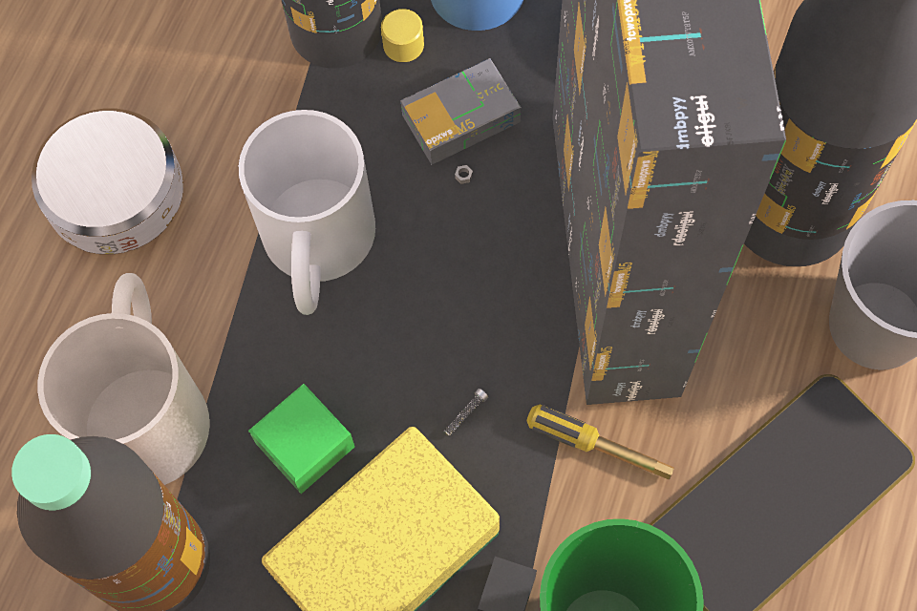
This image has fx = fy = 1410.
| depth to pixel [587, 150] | 69.5 cm |
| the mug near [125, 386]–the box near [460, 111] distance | 25.8 cm |
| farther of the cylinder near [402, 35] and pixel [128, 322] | The cylinder near [402, 35] |
